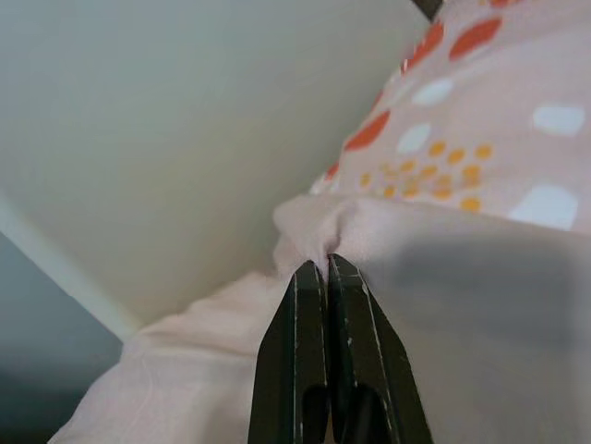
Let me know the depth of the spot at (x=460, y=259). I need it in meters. 0.108 m
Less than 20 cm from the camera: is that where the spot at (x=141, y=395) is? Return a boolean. true
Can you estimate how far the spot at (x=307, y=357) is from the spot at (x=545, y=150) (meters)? 0.107 m
